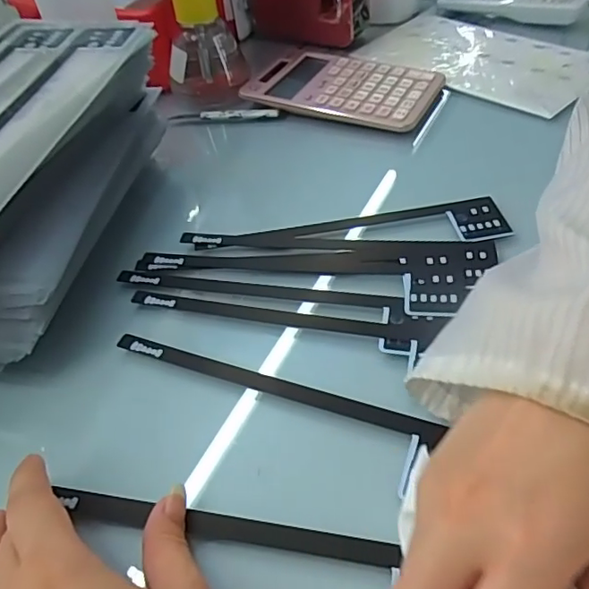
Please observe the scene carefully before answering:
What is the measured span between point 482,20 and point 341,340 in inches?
18.78

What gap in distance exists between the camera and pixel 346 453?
0.959 feet

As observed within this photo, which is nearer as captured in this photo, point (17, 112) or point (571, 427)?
point (571, 427)

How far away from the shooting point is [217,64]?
0.558 metres

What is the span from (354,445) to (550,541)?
13.4cm

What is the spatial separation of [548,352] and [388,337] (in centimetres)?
12.4

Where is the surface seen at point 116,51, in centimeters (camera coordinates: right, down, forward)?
(-12.7, -17.4, 39.0)

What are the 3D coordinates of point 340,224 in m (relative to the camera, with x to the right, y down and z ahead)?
(0.034, -0.052, 0.402)

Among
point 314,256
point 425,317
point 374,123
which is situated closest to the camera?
point 425,317

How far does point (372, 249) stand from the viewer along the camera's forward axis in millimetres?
381

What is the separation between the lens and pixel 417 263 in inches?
14.25

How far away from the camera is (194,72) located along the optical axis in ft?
1.837

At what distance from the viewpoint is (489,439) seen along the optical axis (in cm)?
19.7

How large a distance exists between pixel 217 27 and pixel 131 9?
8.6 centimetres

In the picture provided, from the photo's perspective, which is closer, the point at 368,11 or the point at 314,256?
the point at 314,256

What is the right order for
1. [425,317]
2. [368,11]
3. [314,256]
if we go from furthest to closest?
[368,11], [314,256], [425,317]

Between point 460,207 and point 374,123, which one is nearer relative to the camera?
point 460,207

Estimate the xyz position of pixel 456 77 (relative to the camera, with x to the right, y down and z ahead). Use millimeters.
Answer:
(154, -207, 519)

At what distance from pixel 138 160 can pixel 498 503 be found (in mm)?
373

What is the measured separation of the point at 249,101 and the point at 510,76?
249 millimetres

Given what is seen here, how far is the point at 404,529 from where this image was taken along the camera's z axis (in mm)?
241

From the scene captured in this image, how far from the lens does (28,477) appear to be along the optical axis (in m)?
0.239

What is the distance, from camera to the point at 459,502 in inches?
7.18
